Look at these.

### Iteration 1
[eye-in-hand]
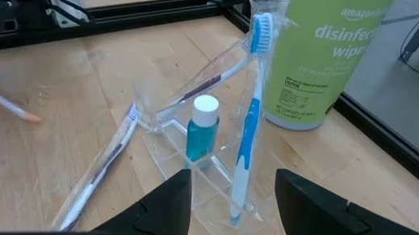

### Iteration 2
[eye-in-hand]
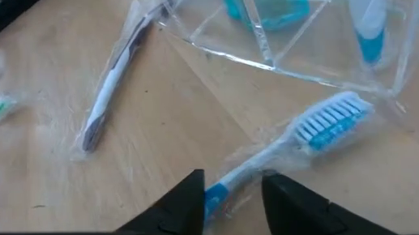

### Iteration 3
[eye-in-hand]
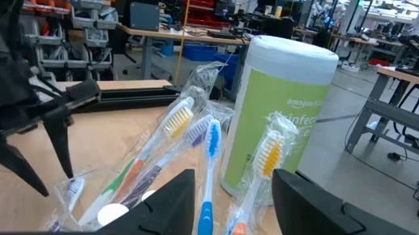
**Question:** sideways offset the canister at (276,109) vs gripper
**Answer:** right by 6.8 cm

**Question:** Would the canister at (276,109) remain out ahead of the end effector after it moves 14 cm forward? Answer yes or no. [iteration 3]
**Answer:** yes

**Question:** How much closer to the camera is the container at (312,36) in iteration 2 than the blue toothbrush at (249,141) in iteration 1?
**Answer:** 7.4 cm

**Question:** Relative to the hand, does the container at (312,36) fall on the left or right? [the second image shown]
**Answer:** right

